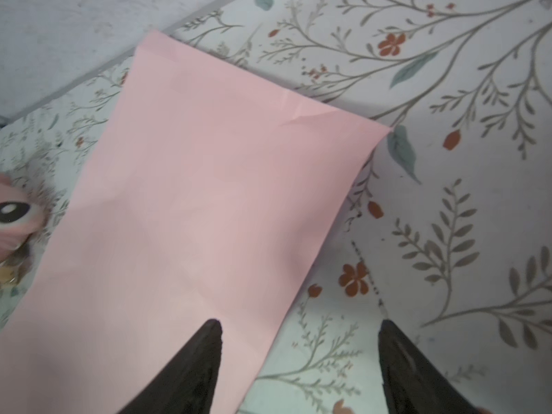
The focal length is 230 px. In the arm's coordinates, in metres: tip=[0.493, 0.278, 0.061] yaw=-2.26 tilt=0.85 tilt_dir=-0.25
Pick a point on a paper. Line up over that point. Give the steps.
Paper: at (223, 167)
Going straight down, the gripper lands at: (327, 318)
Error right in the image ≈ -0.078 m
Error up in the image ≈ 0.094 m
Image right, in the arm's axes = (cos(yaw), sin(yaw)) = (cos(-2.26), sin(-2.26)) = (-0.636, -0.772)
Image up, in the arm's axes = (-sin(yaw), cos(yaw)) = (0.772, -0.636)
Move = error right × image right + error up × image up = -0.078 × (-0.636, -0.772) + 0.094 × (0.772, -0.636) = (0.122, 0.000) m
New position = tip + move = (0.493, 0.278) + (0.122, 0.000) = (0.615, 0.278) m
Length of the move = √(0.122² + 0.000²) = 0.122 m
Already lined up (within 0.02 m)? 0.122 ≥ 0.02, so no
